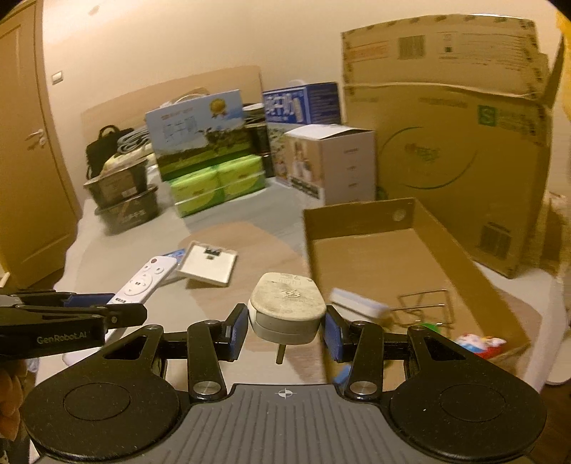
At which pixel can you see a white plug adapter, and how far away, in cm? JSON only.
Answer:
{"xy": [287, 303], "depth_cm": 13.0}

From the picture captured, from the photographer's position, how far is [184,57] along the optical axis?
141.1 centimetres

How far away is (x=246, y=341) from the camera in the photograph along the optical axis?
318 millimetres

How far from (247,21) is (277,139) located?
1.626 meters

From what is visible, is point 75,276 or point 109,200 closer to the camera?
point 75,276

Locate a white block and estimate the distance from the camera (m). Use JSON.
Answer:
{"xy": [359, 305], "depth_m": 0.269}

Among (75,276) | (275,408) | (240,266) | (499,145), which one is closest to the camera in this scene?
(275,408)

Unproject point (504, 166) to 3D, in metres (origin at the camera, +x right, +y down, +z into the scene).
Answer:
(0.306, -0.113, 0.264)

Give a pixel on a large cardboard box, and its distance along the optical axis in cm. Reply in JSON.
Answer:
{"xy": [460, 157], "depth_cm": 32.4}

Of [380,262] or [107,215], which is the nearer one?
[380,262]

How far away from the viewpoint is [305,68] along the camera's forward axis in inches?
52.79

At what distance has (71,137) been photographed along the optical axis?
48.39 inches

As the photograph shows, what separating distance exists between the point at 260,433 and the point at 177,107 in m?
0.734

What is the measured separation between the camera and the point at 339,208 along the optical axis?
451 mm

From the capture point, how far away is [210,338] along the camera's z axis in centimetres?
8.4

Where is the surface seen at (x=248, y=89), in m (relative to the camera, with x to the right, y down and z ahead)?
(-0.265, -1.167, 1.723)

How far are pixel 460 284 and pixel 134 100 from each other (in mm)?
1886

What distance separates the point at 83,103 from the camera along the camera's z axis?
1.183 metres

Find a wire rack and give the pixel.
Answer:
(423, 307)

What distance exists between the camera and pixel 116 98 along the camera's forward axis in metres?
1.275

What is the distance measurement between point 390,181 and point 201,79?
1660 mm
